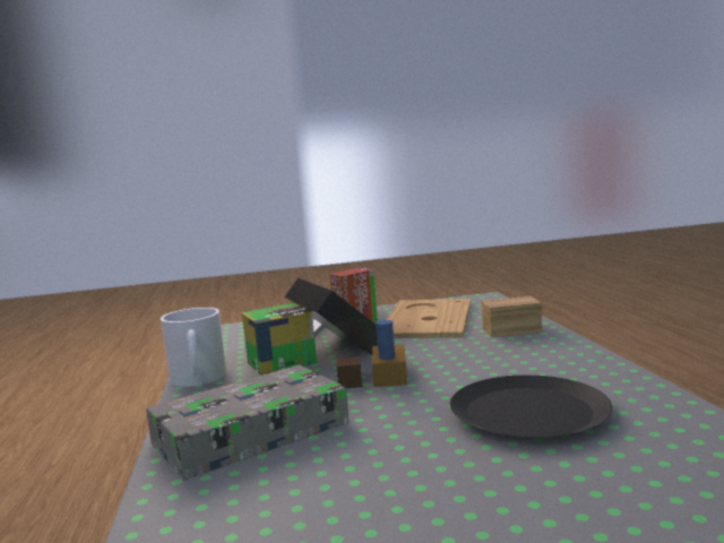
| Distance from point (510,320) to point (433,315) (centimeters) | 14.9 centimeters |
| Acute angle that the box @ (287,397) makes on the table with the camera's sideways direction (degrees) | 34 degrees |
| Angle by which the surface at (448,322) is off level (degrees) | 0 degrees |
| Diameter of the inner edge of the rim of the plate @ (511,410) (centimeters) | 15.2 centimeters |
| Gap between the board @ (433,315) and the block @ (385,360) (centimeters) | 11.8 centimeters |
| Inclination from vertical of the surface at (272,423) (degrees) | 0 degrees |
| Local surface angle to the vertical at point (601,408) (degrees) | 61 degrees |
